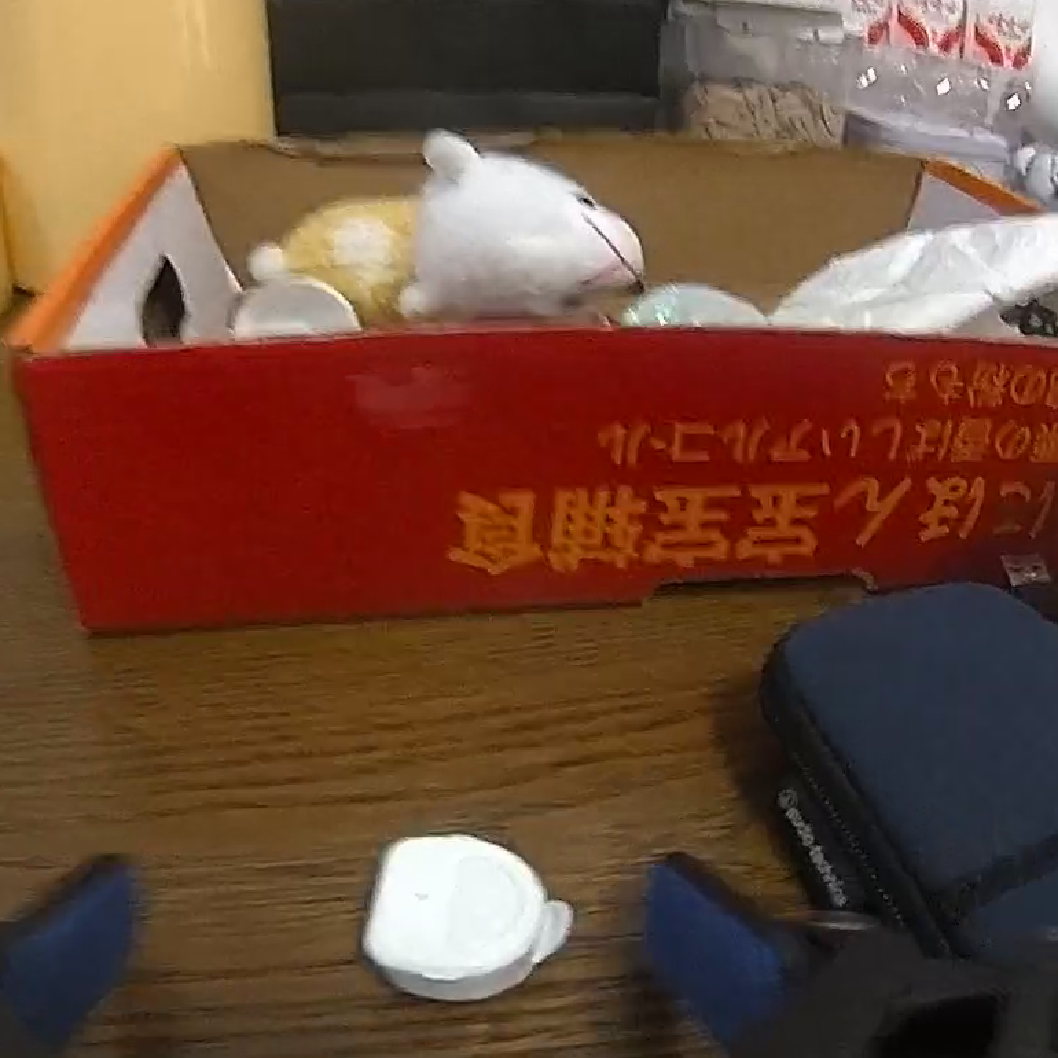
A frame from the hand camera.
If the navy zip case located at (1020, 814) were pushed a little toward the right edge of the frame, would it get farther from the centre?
yes
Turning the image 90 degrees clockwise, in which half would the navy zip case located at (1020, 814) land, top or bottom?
bottom
